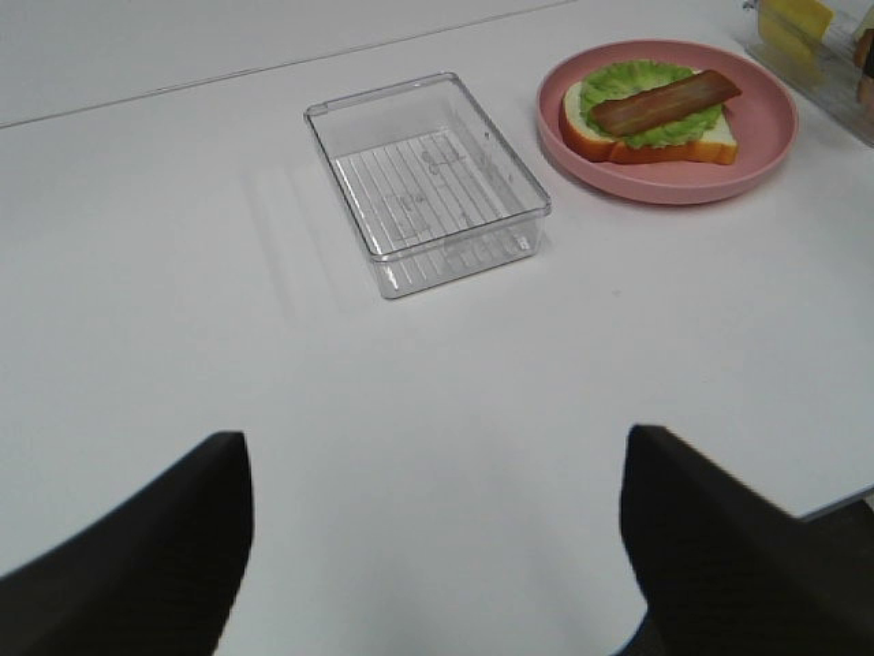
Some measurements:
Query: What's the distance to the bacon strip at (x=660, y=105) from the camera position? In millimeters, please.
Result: 556
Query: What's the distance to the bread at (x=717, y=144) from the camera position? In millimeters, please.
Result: 538
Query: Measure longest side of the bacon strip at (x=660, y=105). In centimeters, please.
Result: 12.1
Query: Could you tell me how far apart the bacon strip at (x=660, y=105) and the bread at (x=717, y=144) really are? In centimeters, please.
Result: 5.6
